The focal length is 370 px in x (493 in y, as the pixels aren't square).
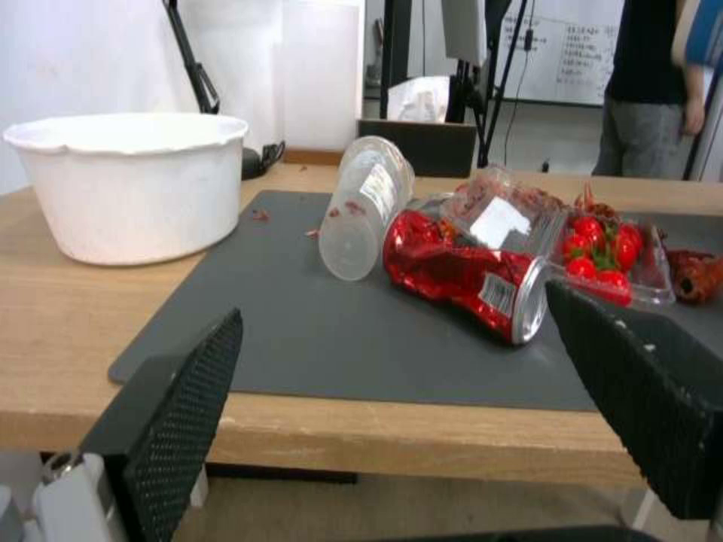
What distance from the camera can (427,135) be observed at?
701 mm

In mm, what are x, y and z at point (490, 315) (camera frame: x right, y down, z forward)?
(100, 22, 280)

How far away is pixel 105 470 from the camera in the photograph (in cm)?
6.6

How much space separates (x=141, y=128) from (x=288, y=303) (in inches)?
13.15

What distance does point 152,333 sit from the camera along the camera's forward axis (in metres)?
0.28

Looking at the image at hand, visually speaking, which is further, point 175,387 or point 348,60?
point 348,60

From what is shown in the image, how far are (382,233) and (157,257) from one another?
0.734 ft

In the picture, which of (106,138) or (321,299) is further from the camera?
(106,138)

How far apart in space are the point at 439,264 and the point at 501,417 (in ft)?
0.37

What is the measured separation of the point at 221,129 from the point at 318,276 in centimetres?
24.3

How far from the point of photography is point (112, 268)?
36.1 centimetres

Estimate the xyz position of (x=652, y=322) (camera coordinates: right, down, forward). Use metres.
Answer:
(0.069, 0.008, 0.086)

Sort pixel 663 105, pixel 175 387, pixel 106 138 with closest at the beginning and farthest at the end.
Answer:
pixel 175 387 → pixel 106 138 → pixel 663 105

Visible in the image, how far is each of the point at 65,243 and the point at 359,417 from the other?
328mm

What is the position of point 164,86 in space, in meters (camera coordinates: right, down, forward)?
(-0.416, -0.305, 0.779)

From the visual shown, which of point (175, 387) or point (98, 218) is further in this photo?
point (98, 218)

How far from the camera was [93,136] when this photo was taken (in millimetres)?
449

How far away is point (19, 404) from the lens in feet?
0.72

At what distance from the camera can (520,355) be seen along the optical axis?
0.27m

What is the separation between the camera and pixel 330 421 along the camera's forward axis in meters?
0.22

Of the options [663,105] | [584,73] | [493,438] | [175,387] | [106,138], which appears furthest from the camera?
[584,73]

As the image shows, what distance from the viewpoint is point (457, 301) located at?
0.30 m
